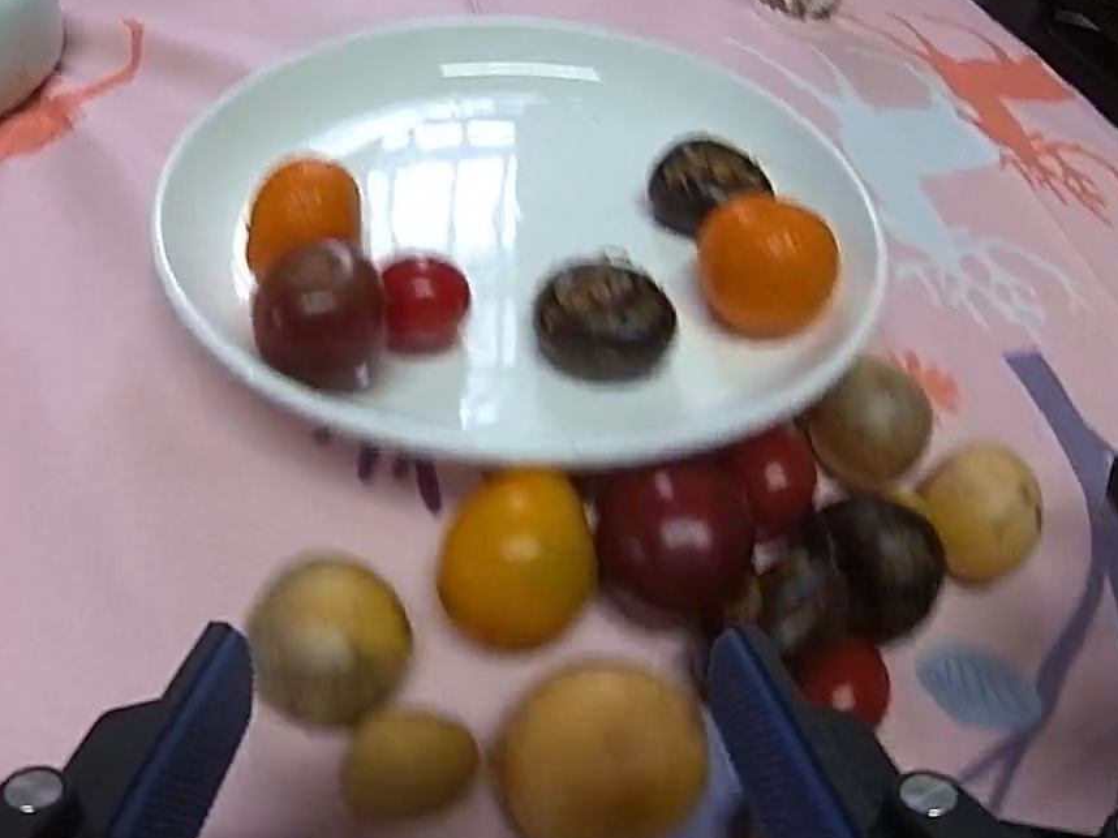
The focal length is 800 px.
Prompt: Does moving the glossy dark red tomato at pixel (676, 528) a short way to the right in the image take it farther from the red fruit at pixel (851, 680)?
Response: no

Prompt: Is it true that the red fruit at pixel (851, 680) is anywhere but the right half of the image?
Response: no

